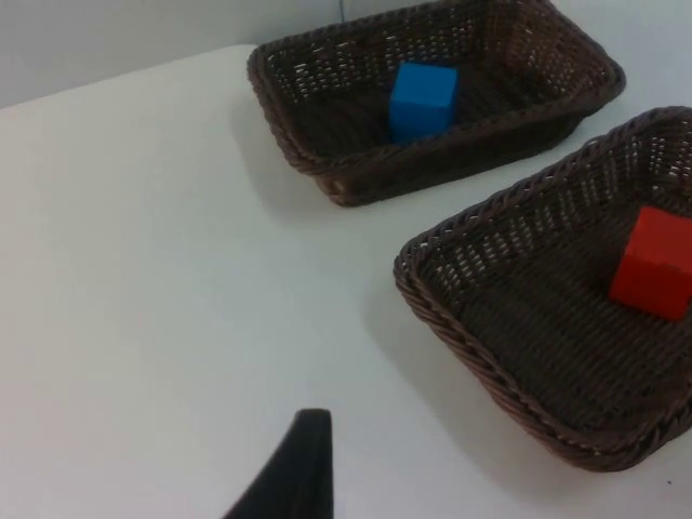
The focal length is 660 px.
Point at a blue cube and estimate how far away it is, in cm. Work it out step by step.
Position in the image: (424, 96)
Opposite edges: (391, 101), (454, 108)
Size in the image = √((454 - 391)² + (108 - 101)²) = 63 px
Real size ≈ 5.3 cm
Depth = focal length × real size / size in the image = 660 × 5.3 / 63 = 55.5 cm
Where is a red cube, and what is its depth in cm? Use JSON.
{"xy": [652, 281], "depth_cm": 44.1}
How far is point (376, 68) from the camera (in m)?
0.641
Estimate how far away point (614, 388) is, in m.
0.429
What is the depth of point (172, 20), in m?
0.693
